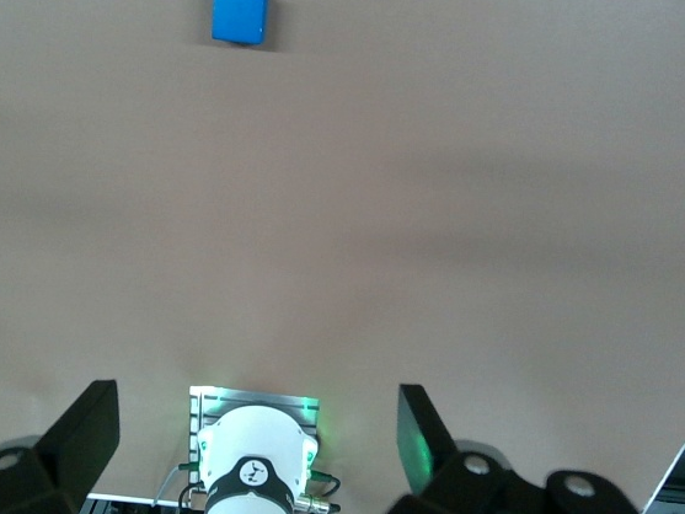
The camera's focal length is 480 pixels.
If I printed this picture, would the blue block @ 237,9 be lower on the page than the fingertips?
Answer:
No.
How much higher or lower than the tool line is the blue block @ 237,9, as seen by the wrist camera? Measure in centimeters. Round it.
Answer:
Up 23 cm.
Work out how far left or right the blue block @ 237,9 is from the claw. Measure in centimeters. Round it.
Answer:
Left 4 cm.
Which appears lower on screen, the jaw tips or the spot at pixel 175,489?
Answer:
The spot at pixel 175,489.
